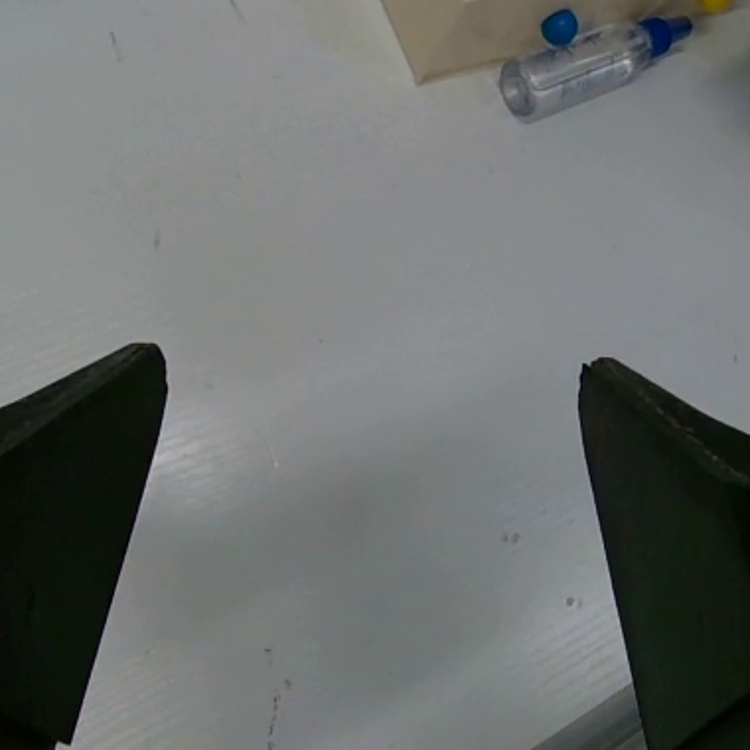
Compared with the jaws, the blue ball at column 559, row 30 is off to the right.
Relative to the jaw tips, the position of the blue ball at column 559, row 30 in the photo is higher.
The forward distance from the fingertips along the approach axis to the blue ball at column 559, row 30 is 27.7 centimetres.
